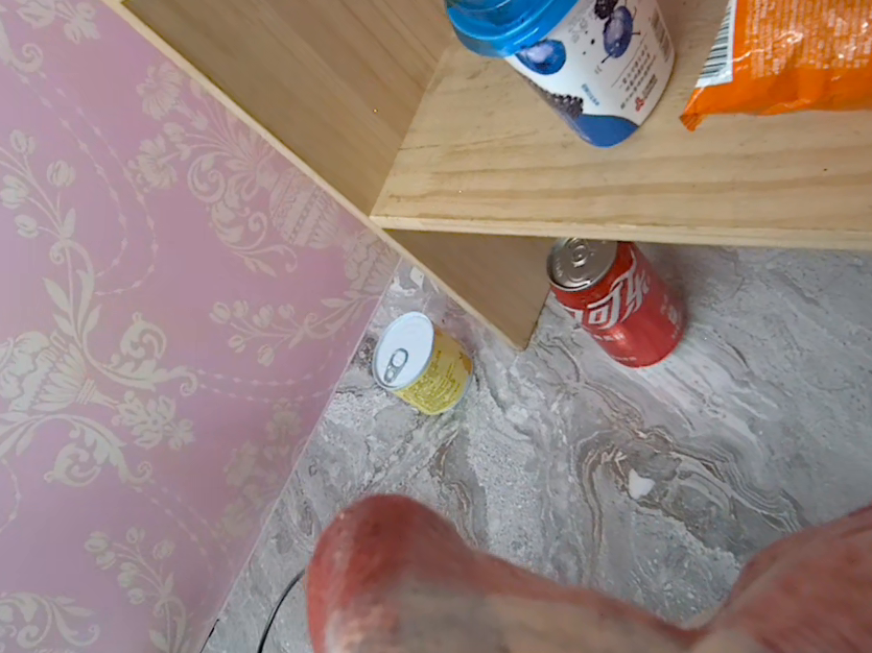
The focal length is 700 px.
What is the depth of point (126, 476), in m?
0.748
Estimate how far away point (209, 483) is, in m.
0.811
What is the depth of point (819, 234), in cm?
29.1
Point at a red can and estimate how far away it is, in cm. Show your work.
Position in the image: (620, 301)
Edge pixels: (582, 326), (651, 266)
Apparent size = sqrt((651 - 582)**2 + (326 - 266)**2) = 91 px
True size ~ 6.0 cm
Depth = focal length * true size / apparent size = 700 * 6.0 / 91 = 46.2 cm
